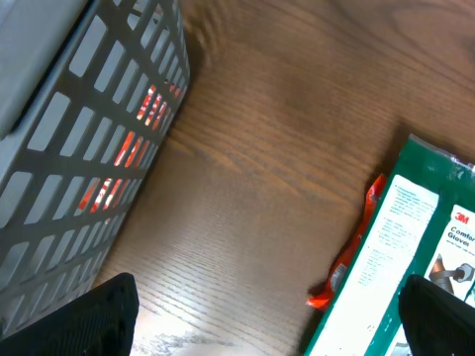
Is the grey lattice basket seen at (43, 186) still farther away than 100 mm along the line the tool tip is pointing? Return a boolean.
Answer:
false
How far is the packet seen at (447, 206) from me, looking through this camera? In millimetres, please. Leave out the unit.
Answer:
330
How far does the grey lattice basket sit to either side of the jaws? In millimetres, please.
Answer:
109 left
Test item: indicate whether the packet seen at (447, 206) is located left or right of the gripper.
Answer:
right
